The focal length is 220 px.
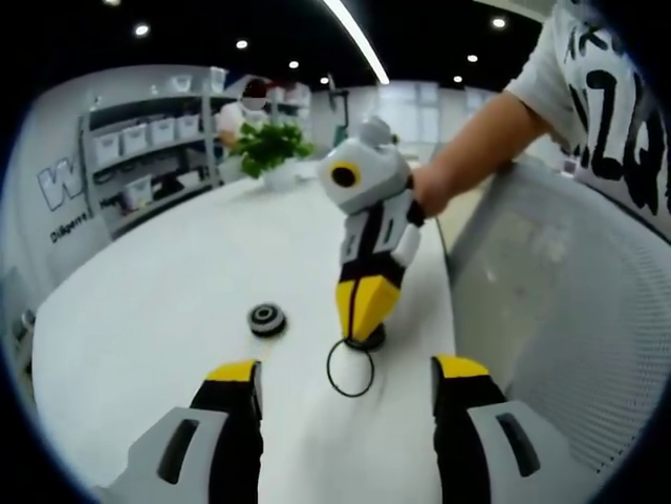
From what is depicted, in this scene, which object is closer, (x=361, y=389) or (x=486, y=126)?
(x=361, y=389)

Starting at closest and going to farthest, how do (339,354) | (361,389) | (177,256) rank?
(361,389), (339,354), (177,256)

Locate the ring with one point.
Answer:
(350, 368)

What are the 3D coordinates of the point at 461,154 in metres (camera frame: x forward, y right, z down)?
(0.244, 0.160, -0.137)

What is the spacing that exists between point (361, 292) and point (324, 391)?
0.093 metres

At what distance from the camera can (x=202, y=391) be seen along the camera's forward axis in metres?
0.066

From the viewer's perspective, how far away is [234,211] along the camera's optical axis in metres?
0.655

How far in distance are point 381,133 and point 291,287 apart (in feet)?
0.720

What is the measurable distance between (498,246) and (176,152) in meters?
3.051

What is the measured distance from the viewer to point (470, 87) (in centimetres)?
342.7

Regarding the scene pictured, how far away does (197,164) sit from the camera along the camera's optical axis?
2.283 meters

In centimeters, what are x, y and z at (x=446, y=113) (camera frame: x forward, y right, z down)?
(395.0, 239.9, -331.0)

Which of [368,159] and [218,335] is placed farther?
[218,335]

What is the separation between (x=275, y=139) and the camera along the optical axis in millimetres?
741

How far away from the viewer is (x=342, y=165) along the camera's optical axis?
0.182 m

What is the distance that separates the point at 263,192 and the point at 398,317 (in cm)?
80.5

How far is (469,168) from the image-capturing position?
247mm

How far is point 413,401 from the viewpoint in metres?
0.151
